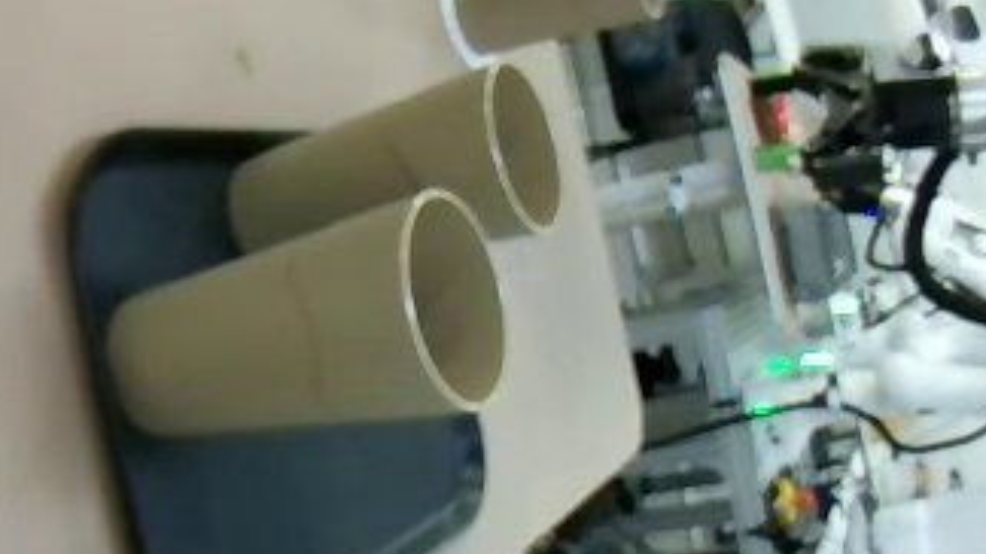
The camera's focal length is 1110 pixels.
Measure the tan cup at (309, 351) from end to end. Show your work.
Actual size ≈ 16.7 cm
Edge pixels: (131, 416), (497, 283)
Size in the image = √((497 − 131)² + (416 − 283)²) = 389 px
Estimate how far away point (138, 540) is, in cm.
45.2
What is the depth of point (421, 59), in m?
0.820
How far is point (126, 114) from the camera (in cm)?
51.3
